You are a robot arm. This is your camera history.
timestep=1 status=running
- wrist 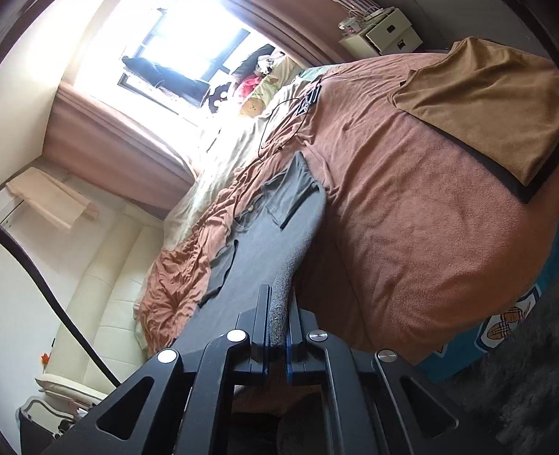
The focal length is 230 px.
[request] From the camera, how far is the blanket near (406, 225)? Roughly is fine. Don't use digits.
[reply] twenty-six centimetres
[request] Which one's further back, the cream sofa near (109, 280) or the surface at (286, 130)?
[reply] the cream sofa near (109, 280)
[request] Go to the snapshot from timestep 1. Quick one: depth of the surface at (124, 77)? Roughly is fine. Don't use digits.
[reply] one hundred ninety-three centimetres
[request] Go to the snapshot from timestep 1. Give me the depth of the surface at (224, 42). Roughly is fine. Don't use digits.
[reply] two hundred two centimetres
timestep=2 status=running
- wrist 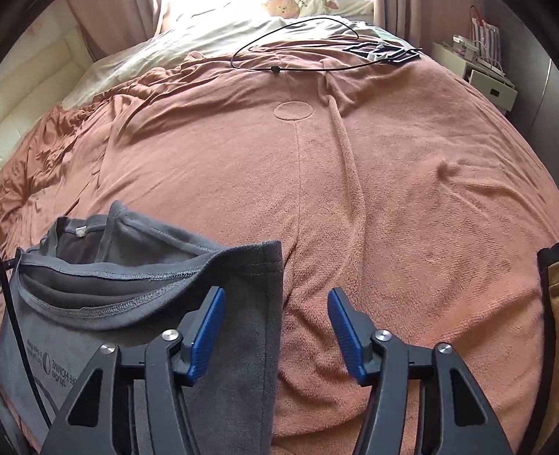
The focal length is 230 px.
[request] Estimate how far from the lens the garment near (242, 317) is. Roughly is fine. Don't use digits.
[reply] fifteen centimetres
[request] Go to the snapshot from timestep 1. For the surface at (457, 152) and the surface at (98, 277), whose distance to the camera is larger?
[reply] the surface at (98, 277)
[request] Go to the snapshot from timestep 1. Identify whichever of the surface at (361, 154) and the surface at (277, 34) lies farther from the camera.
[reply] the surface at (277, 34)
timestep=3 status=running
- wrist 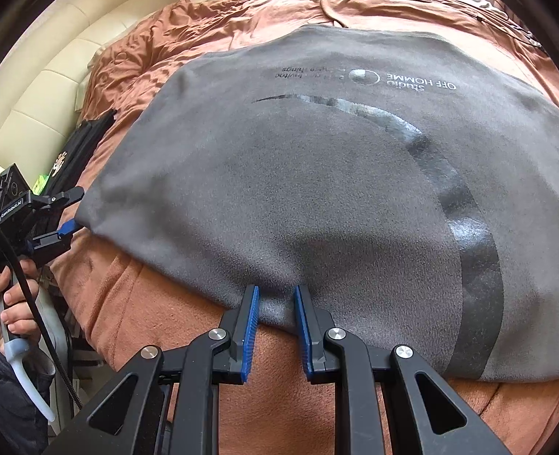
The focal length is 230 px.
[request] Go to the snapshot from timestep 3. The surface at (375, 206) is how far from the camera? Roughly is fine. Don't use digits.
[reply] twelve centimetres
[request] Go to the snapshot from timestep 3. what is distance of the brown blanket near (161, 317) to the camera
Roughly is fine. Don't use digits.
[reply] thirteen centimetres
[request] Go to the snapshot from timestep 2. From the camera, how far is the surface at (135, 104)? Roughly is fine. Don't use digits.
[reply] forty-one centimetres
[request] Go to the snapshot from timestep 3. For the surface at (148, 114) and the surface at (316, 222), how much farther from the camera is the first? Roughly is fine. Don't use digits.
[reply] ten centimetres
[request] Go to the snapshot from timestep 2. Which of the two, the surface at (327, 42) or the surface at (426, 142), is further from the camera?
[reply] the surface at (327, 42)
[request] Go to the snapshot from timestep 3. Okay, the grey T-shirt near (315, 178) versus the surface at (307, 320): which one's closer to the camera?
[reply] the surface at (307, 320)
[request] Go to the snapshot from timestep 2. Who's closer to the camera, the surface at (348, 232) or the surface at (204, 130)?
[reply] the surface at (348, 232)
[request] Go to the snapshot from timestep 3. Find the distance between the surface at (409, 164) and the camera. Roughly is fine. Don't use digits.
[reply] twelve centimetres
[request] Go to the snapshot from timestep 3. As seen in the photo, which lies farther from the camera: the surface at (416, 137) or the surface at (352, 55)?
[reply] the surface at (352, 55)
